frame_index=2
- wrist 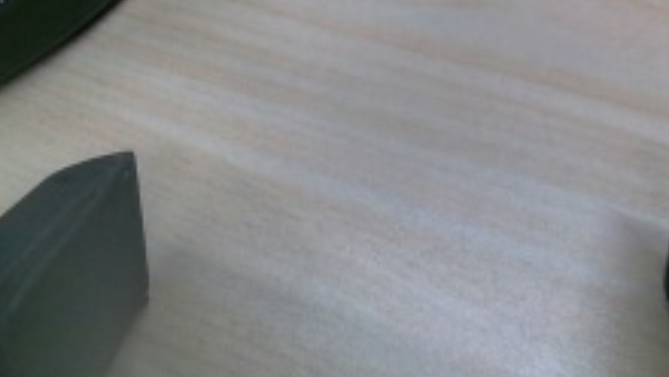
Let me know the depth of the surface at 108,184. approx. 0.08 meters
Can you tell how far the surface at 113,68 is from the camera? approx. 0.12 meters
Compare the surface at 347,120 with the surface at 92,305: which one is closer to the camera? the surface at 92,305
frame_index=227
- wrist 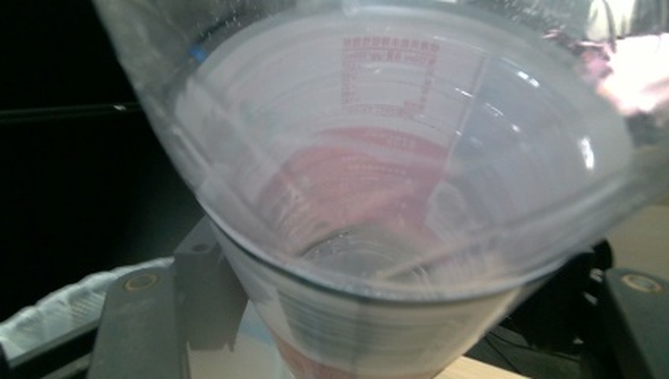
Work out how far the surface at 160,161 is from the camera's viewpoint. approx. 1.64 meters
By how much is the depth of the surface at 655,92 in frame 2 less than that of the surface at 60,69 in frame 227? 1.10 meters
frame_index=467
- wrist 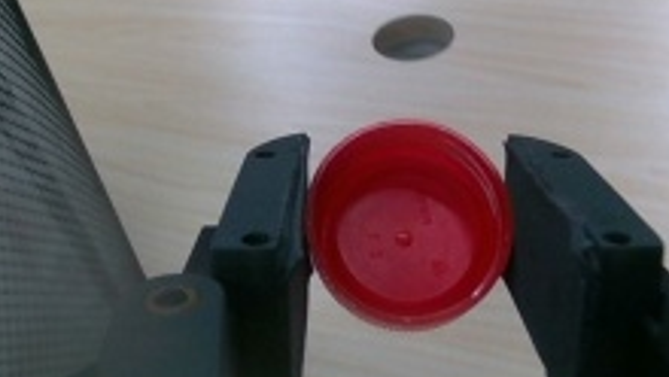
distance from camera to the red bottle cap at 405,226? approx. 0.10 meters
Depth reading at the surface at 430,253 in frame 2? approx. 0.11 meters
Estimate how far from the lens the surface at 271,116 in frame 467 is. approx. 0.37 meters
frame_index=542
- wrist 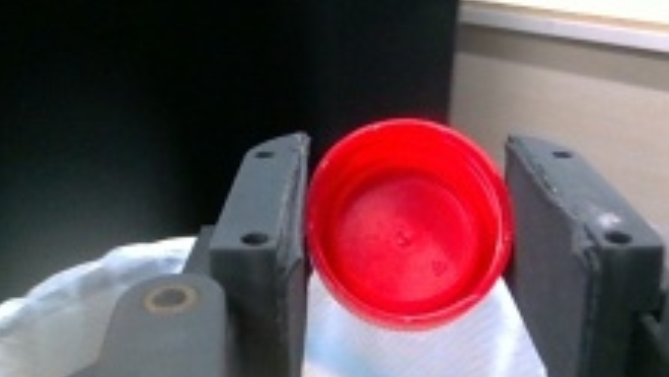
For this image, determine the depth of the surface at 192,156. approx. 1.78 meters
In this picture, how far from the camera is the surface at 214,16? approx. 1.74 meters
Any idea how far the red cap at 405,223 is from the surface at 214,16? approx. 1.72 meters
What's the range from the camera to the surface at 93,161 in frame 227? approx. 1.35 meters
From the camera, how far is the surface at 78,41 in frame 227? approx. 1.27 meters
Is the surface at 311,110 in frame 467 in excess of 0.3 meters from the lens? yes
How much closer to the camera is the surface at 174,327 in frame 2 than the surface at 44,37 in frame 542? 1.28 meters
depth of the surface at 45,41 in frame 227 approx. 1.17 meters
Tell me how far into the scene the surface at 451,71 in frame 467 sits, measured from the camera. approx. 0.37 meters
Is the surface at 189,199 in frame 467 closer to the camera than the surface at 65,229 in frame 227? yes
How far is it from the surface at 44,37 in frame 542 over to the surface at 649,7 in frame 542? approx. 1.47 meters
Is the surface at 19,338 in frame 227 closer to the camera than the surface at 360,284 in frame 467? no
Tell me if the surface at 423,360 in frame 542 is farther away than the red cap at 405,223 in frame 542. yes
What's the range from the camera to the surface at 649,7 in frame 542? approx. 1.68 meters
